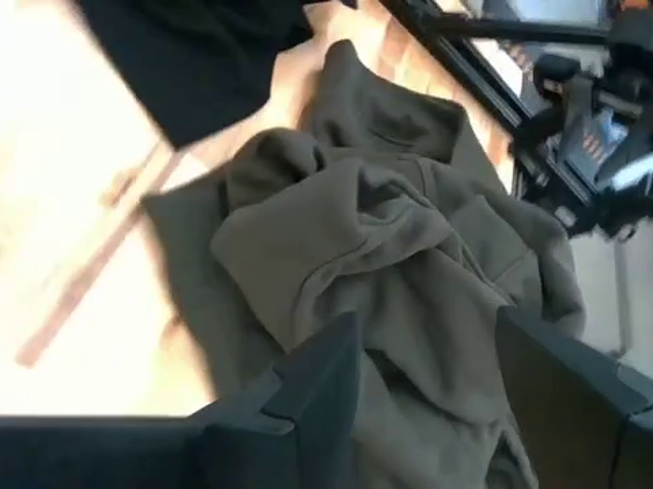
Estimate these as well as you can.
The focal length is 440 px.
Which side would I find the black garment at x=191, y=48 on relative to my fingers, left or right?
left
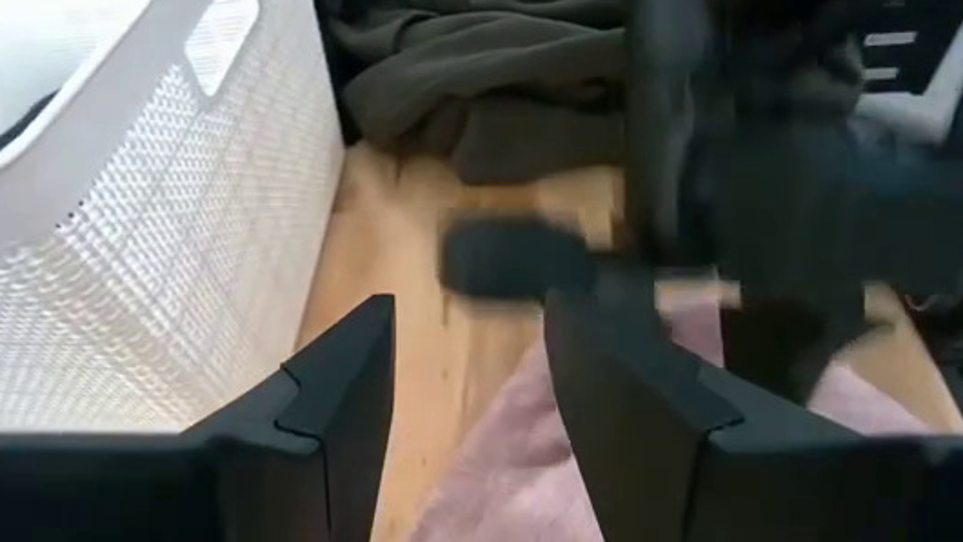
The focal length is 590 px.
Which side would I find the pink garment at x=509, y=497 on relative to my fingers, left or right?
right
